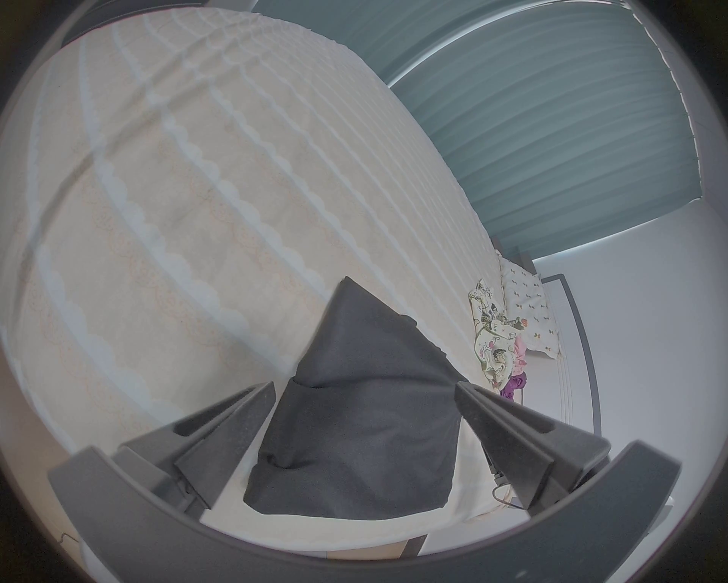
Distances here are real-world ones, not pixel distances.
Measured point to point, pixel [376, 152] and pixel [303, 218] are 28.6 centimetres apart.
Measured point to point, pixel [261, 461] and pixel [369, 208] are 30.6 centimetres apart.
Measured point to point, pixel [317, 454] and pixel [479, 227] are 127.5 centimetres apart.
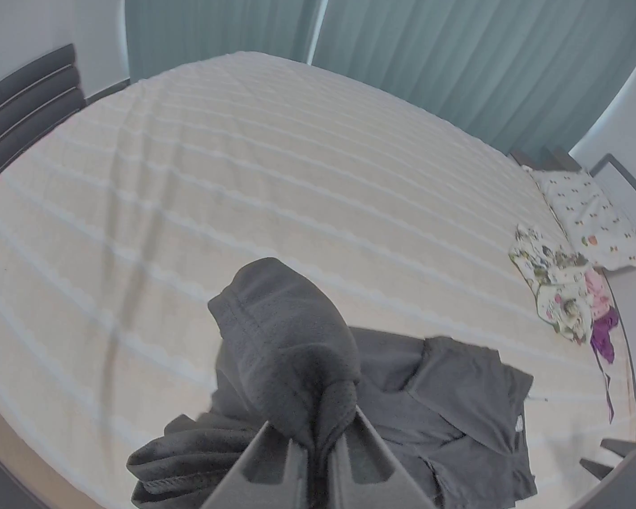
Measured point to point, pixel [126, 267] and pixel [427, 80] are 159.9 centimetres apart.
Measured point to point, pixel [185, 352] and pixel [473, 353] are 33.5 centimetres apart.
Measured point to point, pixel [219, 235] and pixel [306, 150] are 26.2 centimetres apart.
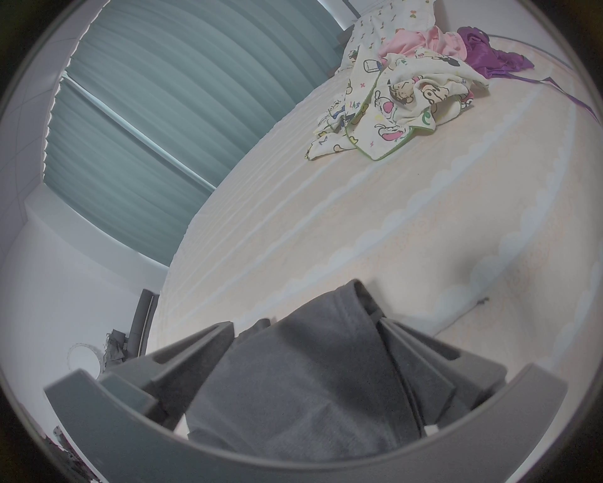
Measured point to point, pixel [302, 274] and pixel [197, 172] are 163.4 centimetres apart.
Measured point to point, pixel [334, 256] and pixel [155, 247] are 254.2 centimetres apart.
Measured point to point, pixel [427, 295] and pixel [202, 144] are 165.1 centimetres apart.
